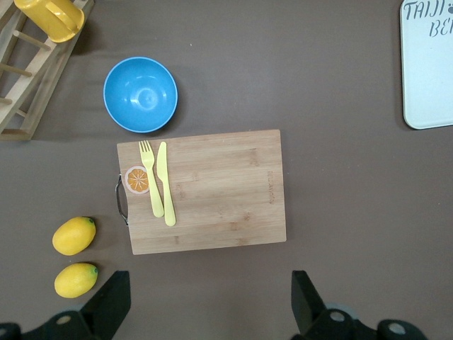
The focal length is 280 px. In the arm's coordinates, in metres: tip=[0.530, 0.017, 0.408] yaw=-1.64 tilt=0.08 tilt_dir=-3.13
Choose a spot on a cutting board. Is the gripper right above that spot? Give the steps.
Cutting board: pixel (225, 176)
Where the gripper would land: (222, 169)
Offset right in the picture: about 0.005 m
Offset up in the picture: about -0.014 m
Picture right, in the arm's axes = (cos(yaw), sin(yaw)) = (cos(-1.64), sin(-1.64)) = (-0.069, -0.998)
Picture up, in the arm's axes = (-sin(yaw), cos(yaw)) = (0.998, -0.069)
Move = offset right * picture right + offset up * picture up = 0.005 * (-0.069, -0.998) + (-0.014) * (0.998, -0.069) = (-0.014, -0.004) m
Target = tip + move = (0.530, 0.017) + (-0.014, -0.004) = (0.516, 0.013) m
Length of the move = sqrt((-0.014)^2 + (-0.004)^2) = 0.015 m
Lined up (within 0.02 m)? 0.015 < 0.02, so yes
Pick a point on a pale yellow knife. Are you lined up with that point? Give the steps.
Pale yellow knife: pixel (163, 171)
Where the gripper would land: (222, 169)
Offset right in the picture: about -0.120 m
Offset up in the picture: about 0.000 m
Picture right, in the arm's axes = (cos(yaw), sin(yaw)) = (cos(-1.64), sin(-1.64)) = (-0.069, -0.998)
Picture up, in the arm's axes = (-sin(yaw), cos(yaw)) = (0.998, -0.069)
Move = offset right * picture right + offset up * picture up = -0.120 * (-0.069, -0.998) + 0.000 * (0.998, -0.069) = (0.008, 0.120) m
Target = tip + move = (0.530, 0.017) + (0.008, 0.120) = (0.538, 0.137) m
Length of the move = sqrt(0.008^2 + 0.120^2) = 0.120 m
Lined up (within 0.02 m)? 0.120 >= 0.02, so no
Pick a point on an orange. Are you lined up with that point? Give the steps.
Orange: pixel (136, 176)
Where the gripper would land: (222, 169)
Offset right in the picture: about -0.175 m
Offset up in the picture: about -0.008 m
Picture right, in the arm's axes = (cos(yaw), sin(yaw)) = (cos(-1.64), sin(-1.64)) = (-0.069, -0.998)
Picture up, in the arm's axes = (-sin(yaw), cos(yaw)) = (0.998, -0.069)
Move = offset right * picture right + offset up * picture up = -0.175 * (-0.069, -0.998) + (-0.008) * (0.998, -0.069) = (0.004, 0.175) m
Target = tip + move = (0.530, 0.017) + (0.004, 0.175) = (0.534, 0.192) m
Length of the move = sqrt(0.004^2 + 0.175^2) = 0.175 m
Lined up (within 0.02 m)? 0.175 >= 0.02, so no
